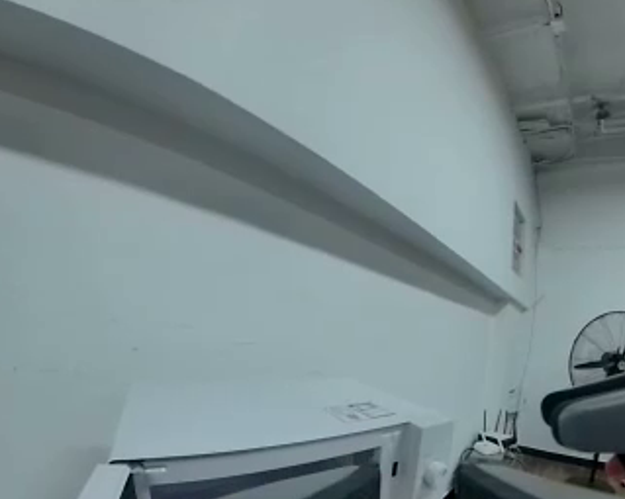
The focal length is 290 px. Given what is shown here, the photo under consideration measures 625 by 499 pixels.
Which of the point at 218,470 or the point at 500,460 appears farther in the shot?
the point at 500,460

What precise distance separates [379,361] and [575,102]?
256.4 cm

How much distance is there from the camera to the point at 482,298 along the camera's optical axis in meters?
1.759

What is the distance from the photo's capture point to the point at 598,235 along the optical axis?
2001 mm

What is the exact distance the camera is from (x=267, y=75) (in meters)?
0.633

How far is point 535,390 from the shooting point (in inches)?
77.69

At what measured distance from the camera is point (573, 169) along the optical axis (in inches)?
94.22

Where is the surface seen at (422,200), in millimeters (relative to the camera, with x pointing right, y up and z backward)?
(374, 185, -1011)

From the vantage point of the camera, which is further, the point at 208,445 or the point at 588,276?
the point at 588,276

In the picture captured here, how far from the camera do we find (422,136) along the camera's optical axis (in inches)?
41.55

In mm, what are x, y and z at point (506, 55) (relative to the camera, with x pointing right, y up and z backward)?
(1297, 1583, -1820)

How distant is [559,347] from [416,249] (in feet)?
6.900

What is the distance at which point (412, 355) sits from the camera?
1161mm

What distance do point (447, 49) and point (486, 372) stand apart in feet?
6.831

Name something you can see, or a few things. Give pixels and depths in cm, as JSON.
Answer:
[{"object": "microwave", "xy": [285, 447], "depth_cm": 28.8}]

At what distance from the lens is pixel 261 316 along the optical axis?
0.757 m

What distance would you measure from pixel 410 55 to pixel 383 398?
119.0 centimetres

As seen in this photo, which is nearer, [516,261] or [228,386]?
[228,386]
